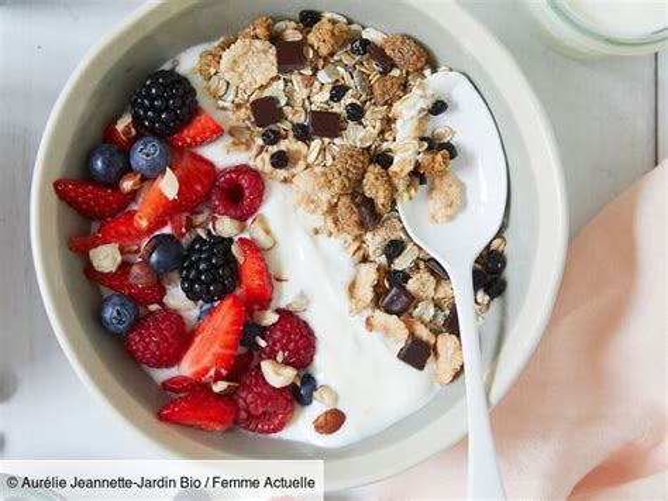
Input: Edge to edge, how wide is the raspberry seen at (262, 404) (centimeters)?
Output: 2.0 centimetres
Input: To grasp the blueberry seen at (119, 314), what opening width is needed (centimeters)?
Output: 1.2 centimetres
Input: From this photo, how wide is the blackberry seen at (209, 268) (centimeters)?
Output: 1.7 centimetres
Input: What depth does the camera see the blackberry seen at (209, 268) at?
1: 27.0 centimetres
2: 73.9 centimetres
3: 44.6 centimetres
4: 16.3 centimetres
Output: 3
